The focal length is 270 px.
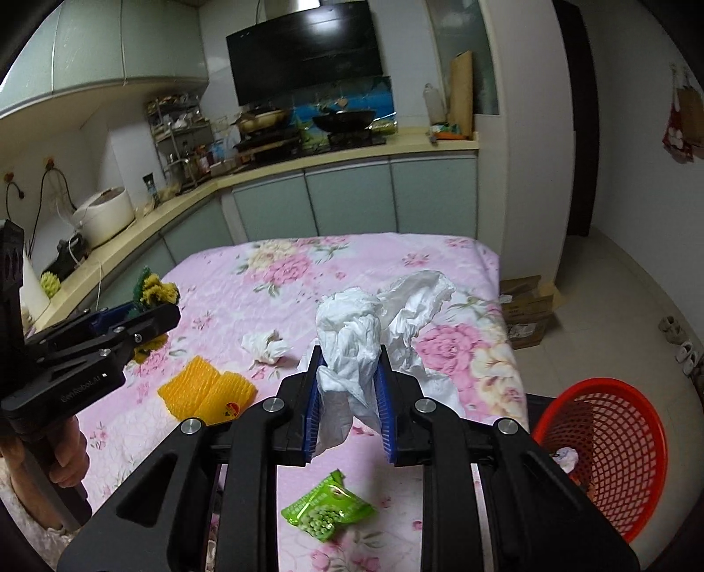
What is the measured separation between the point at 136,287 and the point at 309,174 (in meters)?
1.052

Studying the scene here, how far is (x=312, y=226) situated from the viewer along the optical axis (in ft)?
3.985

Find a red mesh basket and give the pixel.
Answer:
[616, 453]

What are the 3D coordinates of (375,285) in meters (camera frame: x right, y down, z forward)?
(0.036, -0.005, 0.378)

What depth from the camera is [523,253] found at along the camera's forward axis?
35.88 inches

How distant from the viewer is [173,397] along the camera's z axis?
0.238m

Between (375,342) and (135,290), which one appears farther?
(135,290)

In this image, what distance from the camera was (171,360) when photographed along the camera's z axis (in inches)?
12.56

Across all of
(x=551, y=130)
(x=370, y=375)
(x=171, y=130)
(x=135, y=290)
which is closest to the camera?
(x=370, y=375)

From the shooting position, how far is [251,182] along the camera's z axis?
110.4 cm

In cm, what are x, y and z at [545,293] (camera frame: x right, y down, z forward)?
(81.7, 1.8, 91.3)

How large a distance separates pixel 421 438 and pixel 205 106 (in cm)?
197.4

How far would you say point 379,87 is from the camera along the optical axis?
1241 millimetres

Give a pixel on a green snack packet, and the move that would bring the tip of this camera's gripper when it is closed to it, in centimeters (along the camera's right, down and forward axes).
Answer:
[328,512], offset (-1.6, 11.9, 1.1)

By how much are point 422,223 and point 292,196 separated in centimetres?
59.2

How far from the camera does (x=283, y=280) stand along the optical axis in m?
0.430

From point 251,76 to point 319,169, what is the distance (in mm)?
835

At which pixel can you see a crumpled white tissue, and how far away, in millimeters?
(266, 346), 290 millimeters

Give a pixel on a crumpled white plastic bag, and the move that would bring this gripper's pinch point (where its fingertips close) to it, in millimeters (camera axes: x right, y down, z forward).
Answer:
(352, 334), offset (0, -19, -28)

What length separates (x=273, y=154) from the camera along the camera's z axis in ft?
3.891

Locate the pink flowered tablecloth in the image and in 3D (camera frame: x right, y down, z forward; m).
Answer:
(281, 281), at (-0.109, -0.012, 0.428)

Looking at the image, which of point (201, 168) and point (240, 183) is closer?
point (240, 183)

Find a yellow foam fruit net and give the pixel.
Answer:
(206, 389)
